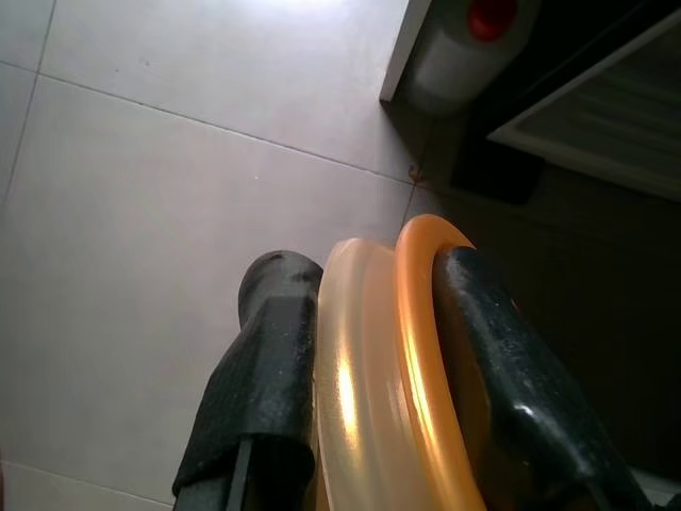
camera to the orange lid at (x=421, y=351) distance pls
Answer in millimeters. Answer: Approximately 66 millimeters.
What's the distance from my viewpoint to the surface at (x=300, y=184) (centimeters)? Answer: Approximately 64.4 centimeters.
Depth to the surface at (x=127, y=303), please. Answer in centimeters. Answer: Approximately 65.1 centimeters.
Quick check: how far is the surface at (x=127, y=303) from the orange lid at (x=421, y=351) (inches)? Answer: Approximately 26.8 inches.
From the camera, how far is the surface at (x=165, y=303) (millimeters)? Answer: Approximately 652 millimeters.
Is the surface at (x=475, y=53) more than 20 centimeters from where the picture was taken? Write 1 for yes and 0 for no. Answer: 1
